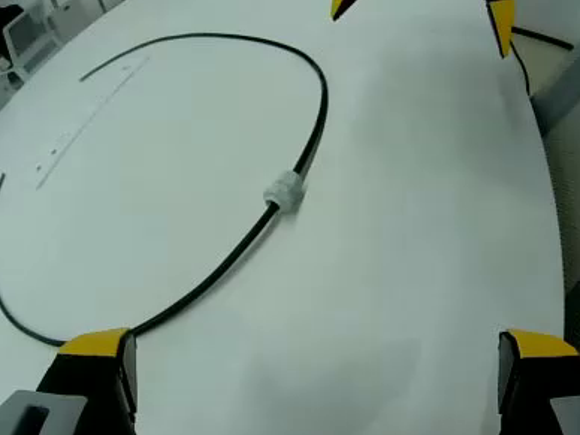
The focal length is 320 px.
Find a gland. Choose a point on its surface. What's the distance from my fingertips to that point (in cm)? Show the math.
Where the fingertips would meet: pixel (325, 344), depth: about 11.6 cm
Gland: pixel (283, 193), depth: about 23.6 cm
Forward = object depth - fingertip depth = 23.6 - 11.6 = 12.0 cm
Right of the fingertips: about -2.8 cm
Down from the fingertips: about -6.0 cm
Distance = sqrt(forward^2 + right^2 + down^2) = sqrt(12.0^2 + (-2.8)^2 + (-6.0)^2) = 13.7 cm
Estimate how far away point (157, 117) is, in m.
0.35
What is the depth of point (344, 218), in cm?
23.9
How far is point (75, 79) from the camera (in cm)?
49.8
